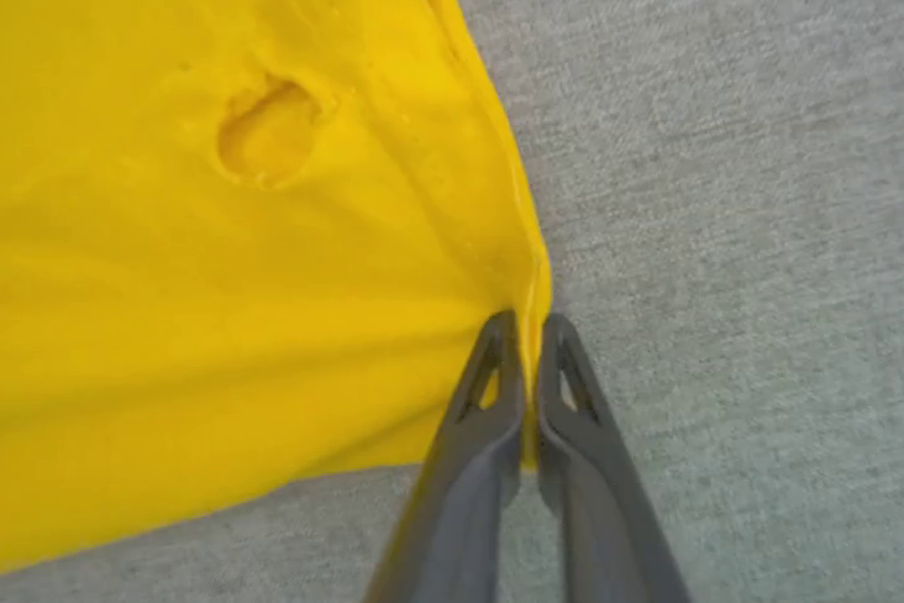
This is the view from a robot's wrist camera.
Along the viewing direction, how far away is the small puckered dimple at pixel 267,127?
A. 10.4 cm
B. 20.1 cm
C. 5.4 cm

A.

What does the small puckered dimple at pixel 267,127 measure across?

1.6 cm

